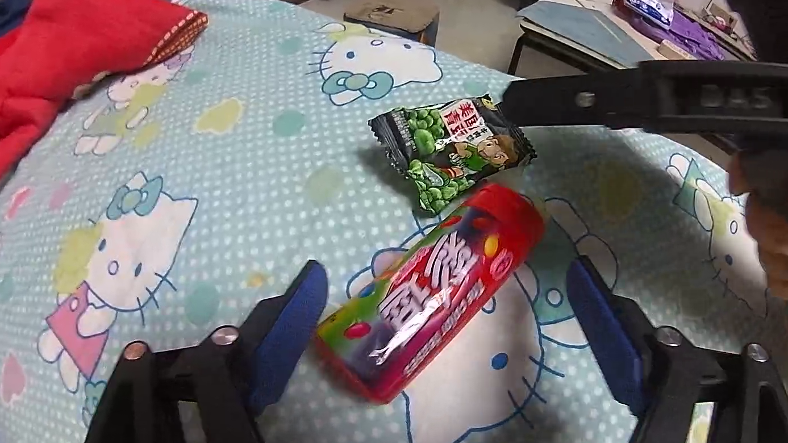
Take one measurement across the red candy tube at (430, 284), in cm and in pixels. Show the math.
Real size: about 3.1 cm
Opposite edges: (405, 256), (465, 325)
Size in the image = sqrt((465 - 405)^2 + (325 - 256)^2) = 91 px
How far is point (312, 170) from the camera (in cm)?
16.3
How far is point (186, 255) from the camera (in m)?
0.120
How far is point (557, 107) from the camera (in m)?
0.121
